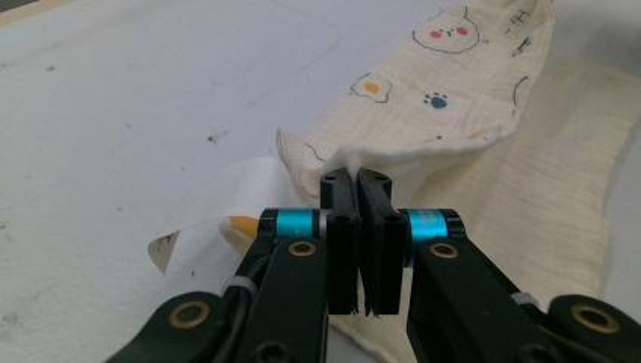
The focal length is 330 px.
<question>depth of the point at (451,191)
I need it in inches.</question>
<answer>Depth: 7.3 in.</answer>
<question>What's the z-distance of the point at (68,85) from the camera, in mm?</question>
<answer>Looks like 238 mm.</answer>
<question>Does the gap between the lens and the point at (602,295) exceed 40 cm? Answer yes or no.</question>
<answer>No</answer>
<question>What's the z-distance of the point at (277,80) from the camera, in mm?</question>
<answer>Close to 248 mm.</answer>
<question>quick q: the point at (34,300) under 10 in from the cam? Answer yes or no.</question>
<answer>Yes</answer>
